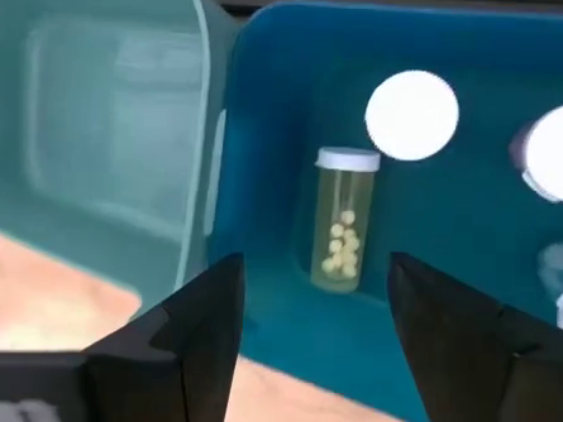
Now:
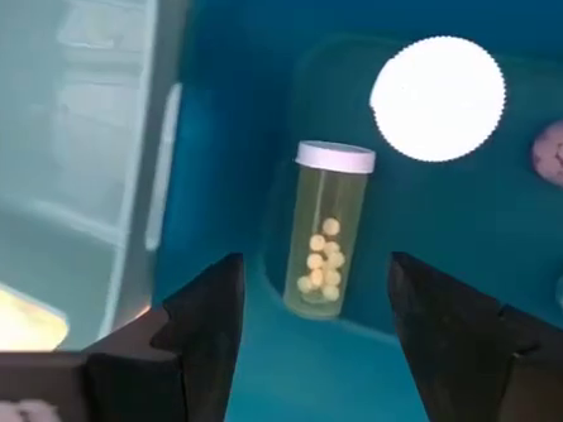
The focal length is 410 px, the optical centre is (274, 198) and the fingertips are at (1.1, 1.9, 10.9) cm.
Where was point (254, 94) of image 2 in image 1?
[282, 111]
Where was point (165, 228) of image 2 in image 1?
[216, 220]
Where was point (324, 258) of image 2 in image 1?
[343, 243]
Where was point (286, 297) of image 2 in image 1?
[312, 276]
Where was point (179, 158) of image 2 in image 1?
[226, 166]
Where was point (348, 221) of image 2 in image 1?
[361, 211]
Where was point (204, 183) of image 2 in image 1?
[244, 184]
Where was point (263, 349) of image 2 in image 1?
[293, 319]
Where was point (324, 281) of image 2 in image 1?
[344, 261]
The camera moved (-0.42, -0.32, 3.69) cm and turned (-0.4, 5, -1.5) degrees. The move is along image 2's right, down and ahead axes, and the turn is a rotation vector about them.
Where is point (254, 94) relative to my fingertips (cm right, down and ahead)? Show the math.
In image 1: (282, 111)
Lens distortion: small
Without the rotation = (282, 111) rotated by (0.4, -5, 1.5) degrees = (248, 108)
Shift in y = 108 - 94 = 14 px
Pixels from centre = 108 - 198 = -90 px
Depth = (focal length * move down - pixels from centre * move ahead) / shift = (410 * (-0.32) - (-90) * 3.69) / 14 = (-131.2 - (-332.1)) / 14 = 200.9 / 14 = 14.3 cm
Right of the camera = (x - centre x) * depth / focal length = (254 - 274) * 14.3 / 410 = -0.7 cm
Down from the camera = (y - centre y) * depth / focal length = (94 - 198) * 14.3 / 410 = -3.6 cm
From the fingertips = (right, down, depth) - fingertips = (-0.7, -3.6, 14.3) - (1.1, 1.9, 10.9) = (-1.8, -5.5, 3.4) cm
Is that point where the fingertips would close? no
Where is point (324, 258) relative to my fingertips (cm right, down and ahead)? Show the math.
In image 1: (343, 243)
Lens distortion: small
Without the rotation = (343, 243) rotated by (0.4, -5, 1.5) degrees = (305, 241)
Shift in x = 305 - 324 = -19 px
Pixels from centre = 305 - 274 = 31 px
Depth = (focal length * move right - pixels from centre * move ahead) / shift = (410 * (-0.42) - 31 * 3.69) / (-19) = (-172.2 - 114.39) / (-19) = -286.59 / (-19) = 15.1 cm
Right of the camera = (x - centre x) * depth / focal length = (324 - 274) * 15.1 / 410 = 1.8 cm
Down from the camera = (y - centre y) * depth / focal length = (258 - 198) * 15.1 / 410 = 2.2 cm
From the fingertips = (right, down, depth) - fingertips = (1.8, 2.2, 15.1) - (1.1, 1.9, 10.9) = (0.7, 0.3, 4.2) cm
Is that point where the fingertips would close? no
